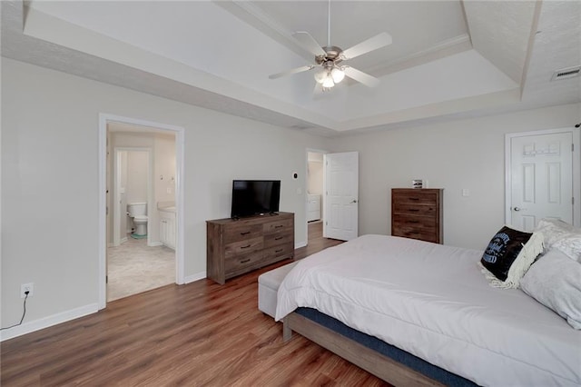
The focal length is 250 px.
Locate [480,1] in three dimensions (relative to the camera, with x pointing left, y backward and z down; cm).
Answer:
(-162, -213, -163)

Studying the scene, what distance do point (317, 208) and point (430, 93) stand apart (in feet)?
17.6

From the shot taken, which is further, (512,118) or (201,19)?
(512,118)

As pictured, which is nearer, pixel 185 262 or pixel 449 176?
pixel 185 262

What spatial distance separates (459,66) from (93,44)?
4670 millimetres

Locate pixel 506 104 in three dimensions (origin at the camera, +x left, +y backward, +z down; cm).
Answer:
(-314, -365, -129)

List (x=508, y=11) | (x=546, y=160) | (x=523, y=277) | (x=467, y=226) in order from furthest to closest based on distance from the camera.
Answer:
(x=467, y=226) > (x=546, y=160) > (x=508, y=11) > (x=523, y=277)

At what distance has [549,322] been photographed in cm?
124

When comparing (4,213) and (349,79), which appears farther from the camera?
(349,79)

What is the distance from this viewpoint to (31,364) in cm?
193

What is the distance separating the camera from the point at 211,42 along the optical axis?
2.94 m

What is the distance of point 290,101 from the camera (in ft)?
13.6

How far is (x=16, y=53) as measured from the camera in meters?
2.19

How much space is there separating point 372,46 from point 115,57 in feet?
7.67

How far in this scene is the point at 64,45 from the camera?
6.88 feet

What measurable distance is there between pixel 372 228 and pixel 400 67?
3.17 meters

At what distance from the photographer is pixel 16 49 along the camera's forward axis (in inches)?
84.1

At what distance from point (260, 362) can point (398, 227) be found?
3.59 meters

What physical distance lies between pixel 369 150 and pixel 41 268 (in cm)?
548

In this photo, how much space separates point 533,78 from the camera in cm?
281

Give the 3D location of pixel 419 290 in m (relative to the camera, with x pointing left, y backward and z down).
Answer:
(-0.85, -1.64, 0.63)

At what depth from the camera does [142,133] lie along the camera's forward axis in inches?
216

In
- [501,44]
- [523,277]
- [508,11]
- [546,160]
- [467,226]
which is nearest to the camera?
[523,277]
